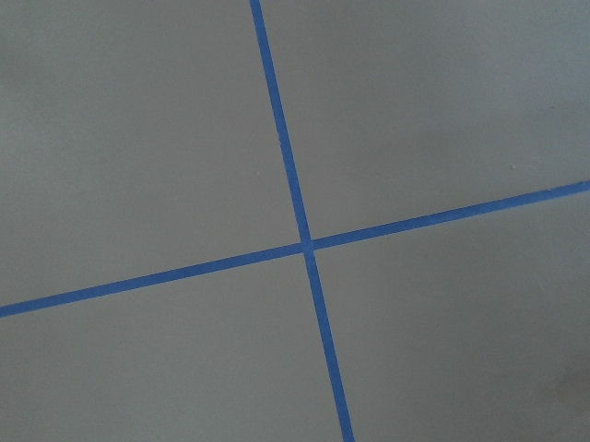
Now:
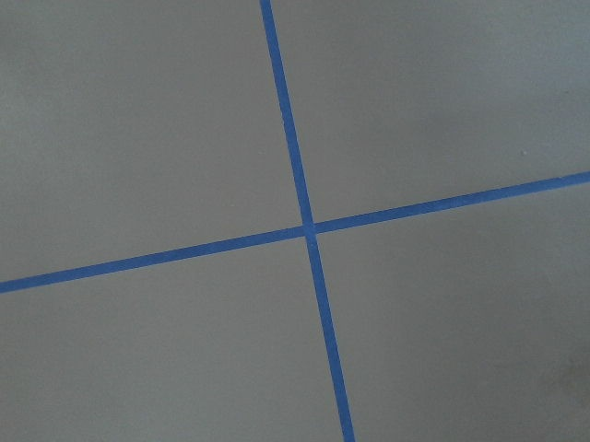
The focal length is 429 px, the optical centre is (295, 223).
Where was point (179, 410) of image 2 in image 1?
[183, 427]
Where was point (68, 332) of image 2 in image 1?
[73, 353]
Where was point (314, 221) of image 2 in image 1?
[312, 238]
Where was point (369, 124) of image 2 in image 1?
[362, 143]
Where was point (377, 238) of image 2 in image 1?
[373, 252]
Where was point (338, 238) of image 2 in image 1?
[335, 254]
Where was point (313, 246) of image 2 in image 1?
[312, 262]
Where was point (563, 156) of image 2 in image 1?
[551, 169]
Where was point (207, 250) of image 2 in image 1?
[208, 269]
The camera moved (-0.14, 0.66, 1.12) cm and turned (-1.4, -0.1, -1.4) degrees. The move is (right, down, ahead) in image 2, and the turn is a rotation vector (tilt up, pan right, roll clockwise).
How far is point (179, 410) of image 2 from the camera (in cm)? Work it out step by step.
Same point in image 1: (183, 427)
Lens distortion: small
With the camera's turn undone = (183, 427) rotated by (1.4, 0.1, 1.4) degrees = (180, 411)
Parallax in x = 180 - 179 = 1 px, too small to triangulate
Depth ≈ 38.9 cm
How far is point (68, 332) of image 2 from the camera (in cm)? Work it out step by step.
Same point in image 1: (73, 353)
Lens distortion: small
With the camera's turn undone = (73, 353) rotated by (1.4, 0.1, 1.4) degrees = (73, 336)
Parallax in x = 73 - 68 = 5 px, too small to triangulate
Depth ≈ 39.5 cm
